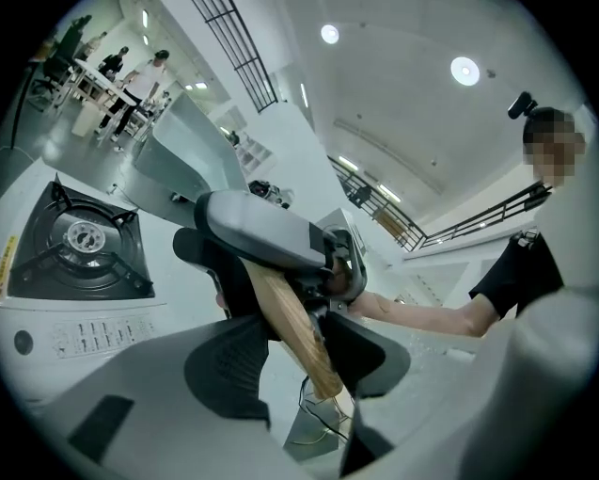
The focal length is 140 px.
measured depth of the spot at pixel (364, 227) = 3.9 meters
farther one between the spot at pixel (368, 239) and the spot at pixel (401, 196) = The spot at pixel (401, 196)
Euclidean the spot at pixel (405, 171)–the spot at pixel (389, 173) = 0.8 meters
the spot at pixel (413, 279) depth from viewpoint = 3.6 meters
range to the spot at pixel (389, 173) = 5.4 meters
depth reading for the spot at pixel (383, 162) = 5.3 meters
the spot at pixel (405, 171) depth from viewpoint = 4.7 meters
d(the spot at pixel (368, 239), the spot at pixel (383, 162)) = 4.0 meters
